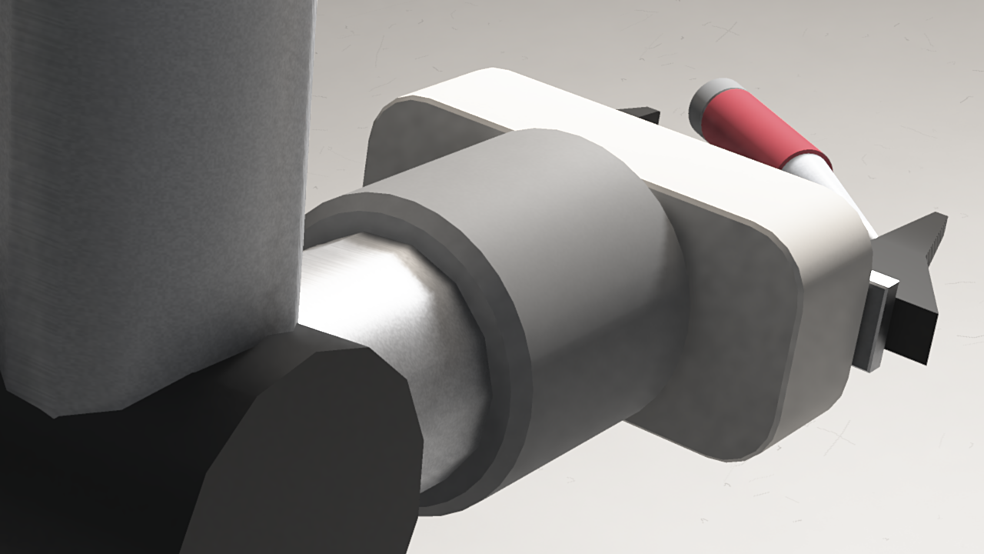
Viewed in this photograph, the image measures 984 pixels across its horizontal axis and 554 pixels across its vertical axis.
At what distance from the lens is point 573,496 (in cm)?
112.5

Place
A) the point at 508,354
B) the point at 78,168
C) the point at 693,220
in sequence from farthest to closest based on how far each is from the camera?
the point at 693,220
the point at 508,354
the point at 78,168

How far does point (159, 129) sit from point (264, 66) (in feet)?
0.064

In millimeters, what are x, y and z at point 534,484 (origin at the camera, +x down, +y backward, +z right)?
(92, -1134, 19)

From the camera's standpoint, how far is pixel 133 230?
0.401 meters

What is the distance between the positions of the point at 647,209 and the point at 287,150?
129 millimetres

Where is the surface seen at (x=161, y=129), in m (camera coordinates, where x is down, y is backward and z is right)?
(-0.023, -0.396, -0.051)

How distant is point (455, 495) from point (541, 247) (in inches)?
2.01

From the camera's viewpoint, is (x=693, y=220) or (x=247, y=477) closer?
(x=247, y=477)

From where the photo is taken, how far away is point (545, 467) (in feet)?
3.757

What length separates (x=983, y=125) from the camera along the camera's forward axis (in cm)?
141.1

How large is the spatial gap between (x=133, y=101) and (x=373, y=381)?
6.8 centimetres

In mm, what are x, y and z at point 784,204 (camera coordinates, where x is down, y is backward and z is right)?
(-15, -531, 61)

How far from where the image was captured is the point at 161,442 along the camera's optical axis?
1.328 feet

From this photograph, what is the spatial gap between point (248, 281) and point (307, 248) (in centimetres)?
9.2

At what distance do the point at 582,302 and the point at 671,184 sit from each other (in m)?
0.047

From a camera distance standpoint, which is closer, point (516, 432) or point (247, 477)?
point (247, 477)

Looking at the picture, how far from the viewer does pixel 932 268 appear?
4.200ft

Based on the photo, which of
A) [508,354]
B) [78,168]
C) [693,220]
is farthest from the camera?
[693,220]

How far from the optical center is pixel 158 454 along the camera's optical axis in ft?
1.324

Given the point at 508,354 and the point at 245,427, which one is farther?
the point at 508,354

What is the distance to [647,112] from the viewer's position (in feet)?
2.113

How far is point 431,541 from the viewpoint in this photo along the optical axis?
3.612 feet
